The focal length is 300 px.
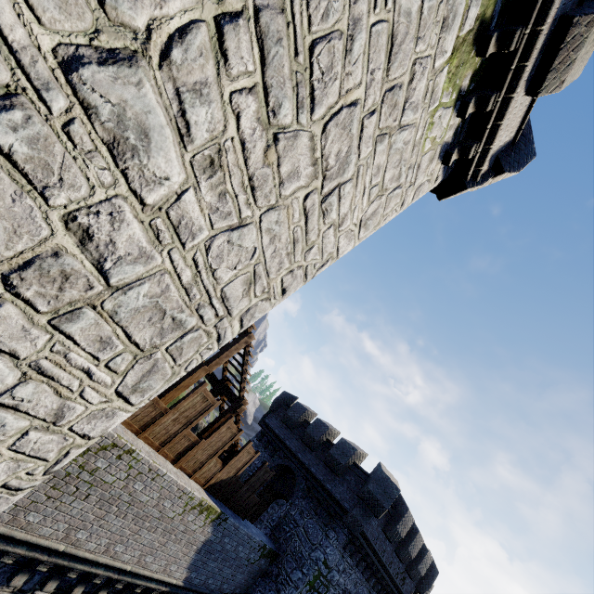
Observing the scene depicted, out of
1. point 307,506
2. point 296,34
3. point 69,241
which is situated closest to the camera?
point 69,241

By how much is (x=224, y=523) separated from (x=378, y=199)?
12.5 metres

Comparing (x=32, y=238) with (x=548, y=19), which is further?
(x=548, y=19)

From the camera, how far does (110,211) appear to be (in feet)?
8.76

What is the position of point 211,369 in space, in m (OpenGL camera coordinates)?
(-2.83, -2.40, -9.78)

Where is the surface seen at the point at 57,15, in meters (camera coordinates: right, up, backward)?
(-1.49, 1.75, -1.85)

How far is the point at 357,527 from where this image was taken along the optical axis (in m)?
15.0

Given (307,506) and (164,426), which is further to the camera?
(307,506)

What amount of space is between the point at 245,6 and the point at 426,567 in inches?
1052

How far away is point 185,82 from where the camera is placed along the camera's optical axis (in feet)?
8.25

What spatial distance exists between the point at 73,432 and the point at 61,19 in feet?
13.8

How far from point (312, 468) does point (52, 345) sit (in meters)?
18.5

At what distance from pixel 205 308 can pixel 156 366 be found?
3.46 ft

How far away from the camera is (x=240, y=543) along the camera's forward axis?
12445 millimetres

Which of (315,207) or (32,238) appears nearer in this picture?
(32,238)

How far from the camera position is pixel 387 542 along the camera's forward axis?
16.6 m

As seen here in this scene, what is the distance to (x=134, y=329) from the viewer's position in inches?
140

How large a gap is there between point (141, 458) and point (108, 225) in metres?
7.27

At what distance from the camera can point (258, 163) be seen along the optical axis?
347 cm

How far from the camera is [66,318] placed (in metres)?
2.93

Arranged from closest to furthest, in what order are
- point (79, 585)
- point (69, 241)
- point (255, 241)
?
point (69, 241) < point (255, 241) < point (79, 585)

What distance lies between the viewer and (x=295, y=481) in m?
19.7

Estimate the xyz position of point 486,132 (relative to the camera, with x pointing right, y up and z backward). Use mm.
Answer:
(4269, 3705, -6680)
